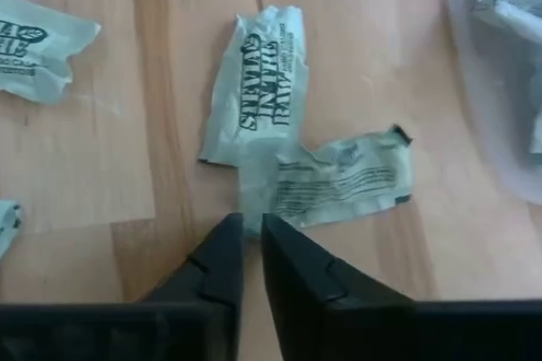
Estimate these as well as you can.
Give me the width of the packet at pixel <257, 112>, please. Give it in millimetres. 30 millimetres
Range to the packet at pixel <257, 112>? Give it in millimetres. 114 millimetres
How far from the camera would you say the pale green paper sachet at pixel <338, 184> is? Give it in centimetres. 11.4 centimetres
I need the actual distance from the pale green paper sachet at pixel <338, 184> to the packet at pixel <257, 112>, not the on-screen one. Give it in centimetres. 3.5 centimetres
